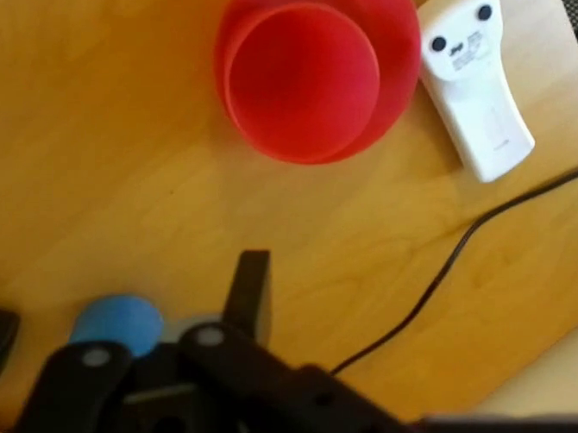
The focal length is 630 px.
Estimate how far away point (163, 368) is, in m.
0.113
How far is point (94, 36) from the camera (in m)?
0.350
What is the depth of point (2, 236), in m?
0.377
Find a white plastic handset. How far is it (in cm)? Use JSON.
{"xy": [463, 76], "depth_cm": 38.5}
